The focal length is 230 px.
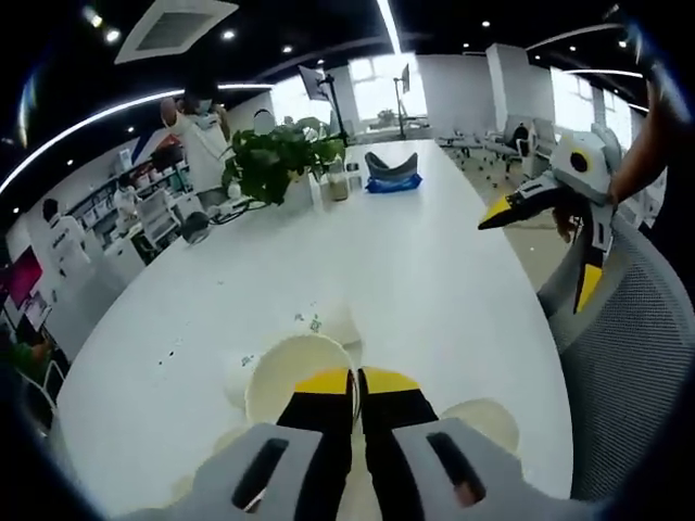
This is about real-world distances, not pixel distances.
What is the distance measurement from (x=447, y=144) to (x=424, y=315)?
15.526ft

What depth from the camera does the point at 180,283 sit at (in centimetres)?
51.1

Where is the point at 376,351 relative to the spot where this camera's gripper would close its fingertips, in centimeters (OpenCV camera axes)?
(3.2, 6.2, 14.8)

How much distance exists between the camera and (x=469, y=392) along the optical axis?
0.197 metres

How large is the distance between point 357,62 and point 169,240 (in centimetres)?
485.5

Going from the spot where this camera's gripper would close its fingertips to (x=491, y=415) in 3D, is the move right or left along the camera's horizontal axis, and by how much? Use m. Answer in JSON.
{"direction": "right", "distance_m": 0.097}

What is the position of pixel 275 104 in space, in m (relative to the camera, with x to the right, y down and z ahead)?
(-1.837, -3.704, 4.352)

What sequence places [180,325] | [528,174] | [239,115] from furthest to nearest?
1. [239,115]
2. [528,174]
3. [180,325]

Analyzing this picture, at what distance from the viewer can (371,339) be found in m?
0.288

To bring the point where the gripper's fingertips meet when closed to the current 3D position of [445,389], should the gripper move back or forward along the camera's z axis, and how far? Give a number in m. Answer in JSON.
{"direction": "forward", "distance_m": 0.085}

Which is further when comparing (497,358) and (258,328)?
(258,328)

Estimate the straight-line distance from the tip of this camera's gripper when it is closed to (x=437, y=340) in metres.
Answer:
0.183

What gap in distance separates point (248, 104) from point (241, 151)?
5.785m

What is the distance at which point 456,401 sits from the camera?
19.5cm

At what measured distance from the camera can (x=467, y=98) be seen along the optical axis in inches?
133.53

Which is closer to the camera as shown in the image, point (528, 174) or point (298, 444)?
point (298, 444)

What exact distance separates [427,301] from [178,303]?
0.545 meters

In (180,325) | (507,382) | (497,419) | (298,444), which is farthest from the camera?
(180,325)

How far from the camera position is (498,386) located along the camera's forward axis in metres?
0.190

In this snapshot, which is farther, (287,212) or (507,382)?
(287,212)

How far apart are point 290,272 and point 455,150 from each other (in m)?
4.403

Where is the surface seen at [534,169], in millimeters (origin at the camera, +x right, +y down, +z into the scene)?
(2509, -1256, 2267)

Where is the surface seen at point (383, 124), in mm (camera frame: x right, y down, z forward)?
(541, -2382, 3509)

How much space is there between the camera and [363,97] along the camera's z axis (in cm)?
397.1

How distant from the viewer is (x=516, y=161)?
124.04 inches

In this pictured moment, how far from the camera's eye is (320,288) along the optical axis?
1.285 ft

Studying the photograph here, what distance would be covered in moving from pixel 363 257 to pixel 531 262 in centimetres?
167.8
